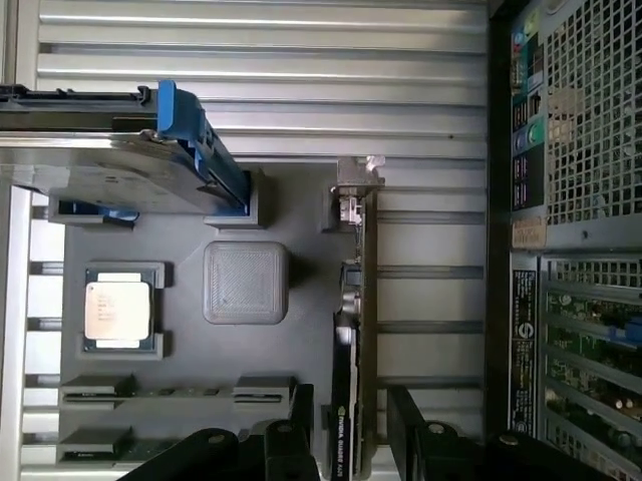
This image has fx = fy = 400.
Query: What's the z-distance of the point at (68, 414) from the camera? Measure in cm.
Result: 26.7 cm
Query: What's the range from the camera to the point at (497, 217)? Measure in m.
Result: 0.267 m
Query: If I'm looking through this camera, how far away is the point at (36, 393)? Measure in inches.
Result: 10.8 in
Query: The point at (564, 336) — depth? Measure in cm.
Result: 23.9 cm
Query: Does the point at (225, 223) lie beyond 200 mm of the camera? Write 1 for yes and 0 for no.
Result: 1
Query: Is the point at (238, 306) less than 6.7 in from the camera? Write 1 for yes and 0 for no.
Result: 1
